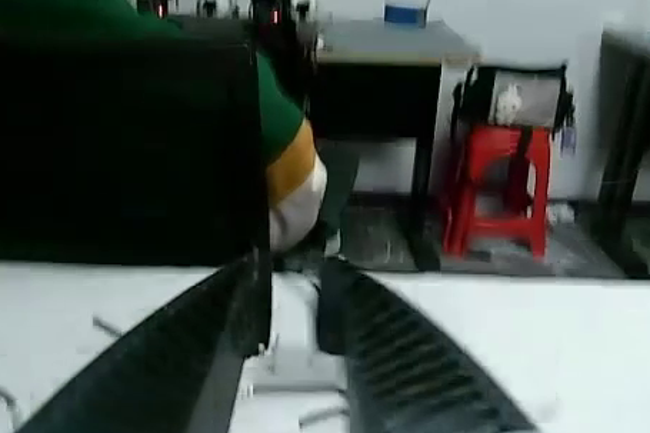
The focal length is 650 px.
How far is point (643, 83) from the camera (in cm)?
192.3
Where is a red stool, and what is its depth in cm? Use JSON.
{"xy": [490, 143], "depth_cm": 181.8}
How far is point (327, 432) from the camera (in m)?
0.389
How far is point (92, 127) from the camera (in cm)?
63.5
